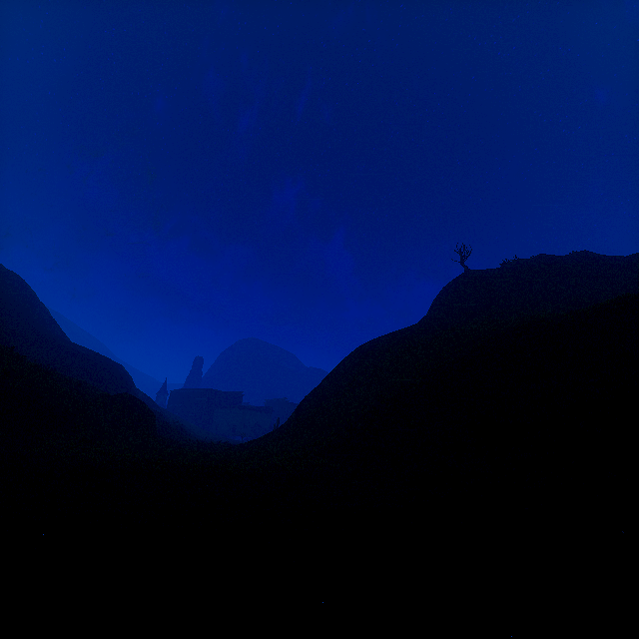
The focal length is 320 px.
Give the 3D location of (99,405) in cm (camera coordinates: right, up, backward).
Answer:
(-1512, -593, -2194)

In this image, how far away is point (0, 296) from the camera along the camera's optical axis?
133 feet

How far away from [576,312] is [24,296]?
6246cm

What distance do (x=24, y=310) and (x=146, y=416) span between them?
32757 millimetres

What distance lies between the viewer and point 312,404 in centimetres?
2611

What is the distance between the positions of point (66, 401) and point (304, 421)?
47.8ft

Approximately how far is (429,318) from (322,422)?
17.2 m

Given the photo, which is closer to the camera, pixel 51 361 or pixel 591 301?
pixel 591 301

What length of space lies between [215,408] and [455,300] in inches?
2602

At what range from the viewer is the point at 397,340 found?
89.0 feet

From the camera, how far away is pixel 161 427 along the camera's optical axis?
35.1 metres

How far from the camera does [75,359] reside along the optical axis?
39719 millimetres

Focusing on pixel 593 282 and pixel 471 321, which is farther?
pixel 593 282

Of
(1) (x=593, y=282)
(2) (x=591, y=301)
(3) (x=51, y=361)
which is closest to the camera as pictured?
(2) (x=591, y=301)

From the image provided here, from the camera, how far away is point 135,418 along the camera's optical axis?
23781 millimetres

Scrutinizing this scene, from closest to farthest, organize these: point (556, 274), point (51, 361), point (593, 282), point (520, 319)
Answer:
point (520, 319), point (593, 282), point (556, 274), point (51, 361)

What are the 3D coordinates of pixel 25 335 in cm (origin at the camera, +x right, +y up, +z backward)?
(-3316, -186, -3603)

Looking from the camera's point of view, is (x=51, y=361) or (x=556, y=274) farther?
(x=51, y=361)

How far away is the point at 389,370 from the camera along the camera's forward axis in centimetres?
2169

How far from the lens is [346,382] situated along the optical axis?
25.7 m

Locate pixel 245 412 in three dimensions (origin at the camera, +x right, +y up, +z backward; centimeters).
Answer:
(-1743, -2188, -7488)

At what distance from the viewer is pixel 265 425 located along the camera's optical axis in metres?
79.8

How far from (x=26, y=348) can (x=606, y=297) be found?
54.2m
